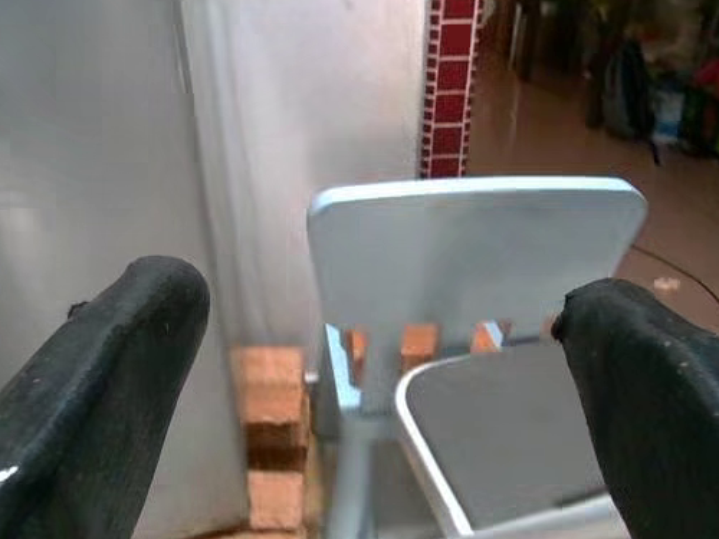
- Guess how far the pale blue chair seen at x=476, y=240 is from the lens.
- Looking through the camera, the pale blue chair seen at x=476, y=240 is about 63.0 cm away.
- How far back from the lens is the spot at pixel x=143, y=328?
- The photo places the spot at pixel x=143, y=328 at a depth of 7.7 cm.
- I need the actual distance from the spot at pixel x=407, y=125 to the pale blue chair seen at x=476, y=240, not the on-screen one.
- The estimated distance from the pale blue chair seen at x=476, y=240 to the spot at pixel x=407, y=125 is 34.0 cm.
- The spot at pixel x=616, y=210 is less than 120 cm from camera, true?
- Yes.
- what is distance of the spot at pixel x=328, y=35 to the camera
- Relative to the camera, the spot at pixel x=328, y=35 sits at a depth of 82.9 cm.
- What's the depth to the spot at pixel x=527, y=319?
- The spot at pixel x=527, y=319 lies at roughly 72.4 cm from the camera.
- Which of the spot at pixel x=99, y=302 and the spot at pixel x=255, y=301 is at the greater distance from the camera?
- Of the spot at pixel x=99, y=302 and the spot at pixel x=255, y=301, the more distant from the viewpoint is the spot at pixel x=255, y=301.
